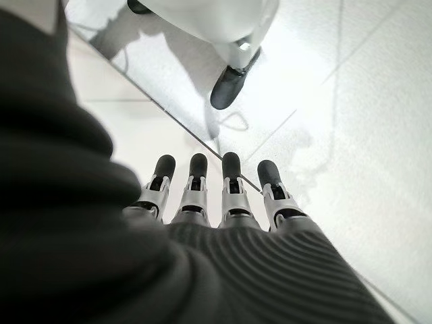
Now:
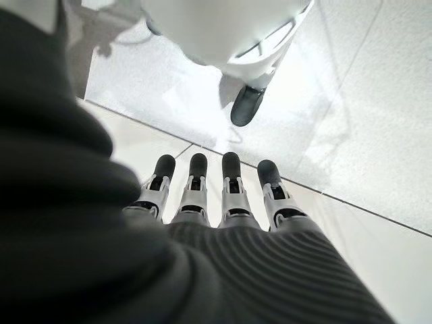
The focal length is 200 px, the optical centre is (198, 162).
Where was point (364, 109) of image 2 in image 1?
[321, 123]
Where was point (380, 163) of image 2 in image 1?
[318, 179]
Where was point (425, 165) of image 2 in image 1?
[357, 195]
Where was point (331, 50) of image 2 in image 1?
[312, 55]
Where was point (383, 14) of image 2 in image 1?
[371, 36]
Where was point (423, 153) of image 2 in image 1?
[359, 183]
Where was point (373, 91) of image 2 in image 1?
[335, 109]
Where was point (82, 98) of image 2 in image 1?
hidden
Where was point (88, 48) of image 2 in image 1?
out of view
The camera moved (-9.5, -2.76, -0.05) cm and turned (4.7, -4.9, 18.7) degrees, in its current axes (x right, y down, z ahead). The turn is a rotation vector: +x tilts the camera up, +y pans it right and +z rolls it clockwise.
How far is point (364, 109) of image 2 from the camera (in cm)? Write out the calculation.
Same point in image 1: (321, 123)
Lens distortion: small
With the camera's turn undone = (321, 123) rotated by (-4.7, 4.9, -18.7) degrees = (325, 97)
Disparity in x = 325 - 364 = -39 px
Pixels from centre = 325 - 198 = 127 px
Depth = (focal length × move right - pixels from centre × move ahead) / disparity = (200 × (-9.5) - 127 × (-0.05)) / (-39) = (-1900 - (-6.35)) / (-39) = -1893.65 / (-39) = 48.6 cm
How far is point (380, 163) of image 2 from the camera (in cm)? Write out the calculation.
Same point in image 1: (318, 179)
Lens distortion: small
With the camera's turn undone = (318, 179) rotated by (-4.7, 4.9, -18.7) degrees = (344, 152)
Disparity in x = 344 - 380 = -36 px
Pixels from centre = 344 - 198 = 146 px
Depth = (focal length × move right - pixels from centre × move ahead) / disparity = (200 × (-9.5) - 146 × (-0.05)) / (-36) = (-1900 - (-7.3)) / (-36) = -1892.7 / (-36) = 52.6 cm
